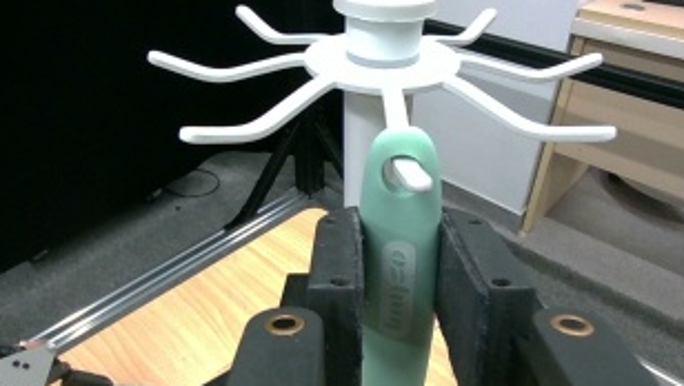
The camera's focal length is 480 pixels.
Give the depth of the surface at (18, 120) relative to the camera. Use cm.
~125.2 cm.

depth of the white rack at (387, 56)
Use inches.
~4.7 in.

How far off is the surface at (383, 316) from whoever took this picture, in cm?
~11.1 cm.

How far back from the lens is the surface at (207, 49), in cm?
~159.8 cm.

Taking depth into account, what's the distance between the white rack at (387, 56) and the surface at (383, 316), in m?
~0.062 m.

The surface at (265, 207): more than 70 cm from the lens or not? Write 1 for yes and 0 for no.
1

